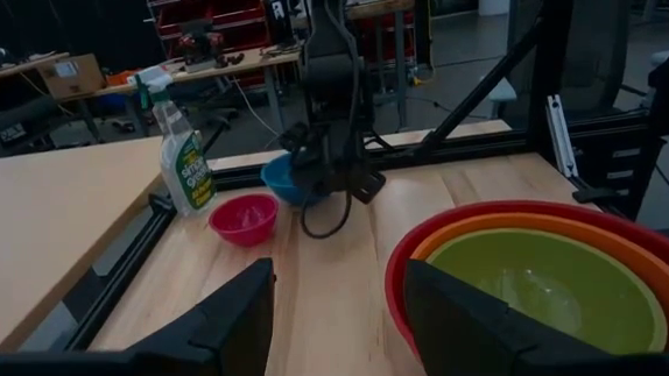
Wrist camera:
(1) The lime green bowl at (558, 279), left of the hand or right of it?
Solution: right
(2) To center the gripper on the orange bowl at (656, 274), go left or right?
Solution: right
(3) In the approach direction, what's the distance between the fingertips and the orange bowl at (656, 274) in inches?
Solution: 7.1 inches
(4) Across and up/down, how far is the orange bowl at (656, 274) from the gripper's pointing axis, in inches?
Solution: 10.8 inches to the right, 3.9 inches down
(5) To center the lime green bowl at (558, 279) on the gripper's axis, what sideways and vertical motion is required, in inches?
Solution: 9.3 inches to the right, 5.4 inches down
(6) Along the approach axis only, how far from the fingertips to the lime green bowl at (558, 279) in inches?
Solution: 9.3 inches
